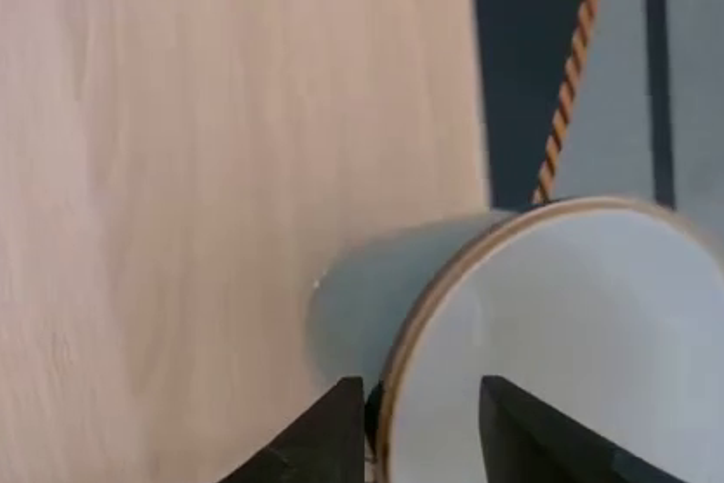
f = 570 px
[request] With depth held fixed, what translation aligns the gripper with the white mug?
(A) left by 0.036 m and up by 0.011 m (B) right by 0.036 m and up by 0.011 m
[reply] (B)
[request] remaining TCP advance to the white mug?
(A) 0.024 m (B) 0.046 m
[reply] (A)
